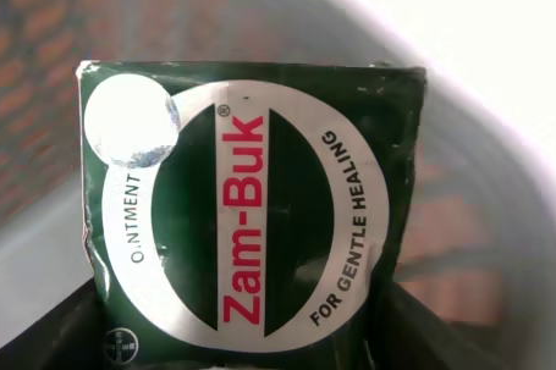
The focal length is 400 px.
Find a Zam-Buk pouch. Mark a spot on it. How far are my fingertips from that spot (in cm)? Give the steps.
Where the fingertips would meet: pixel (227, 291), depth ≈ 9.5 cm
Zam-Buk pouch: pixel (248, 199), depth ≈ 7.7 cm
Ahead = object depth − fingertip depth = 7.7 − 9.5 = -1.8 cm
Right of the fingertips ≈ 0.4 cm
Down from the fingertips ≈ -2.4 cm
Straight-line distance = √(ahead² + right² + down²) = √((-1.8)² + 0.4² + (-2.4)²) = 3.0 cm
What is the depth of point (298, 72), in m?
0.076
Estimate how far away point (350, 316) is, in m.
0.076
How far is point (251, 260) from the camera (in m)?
0.077
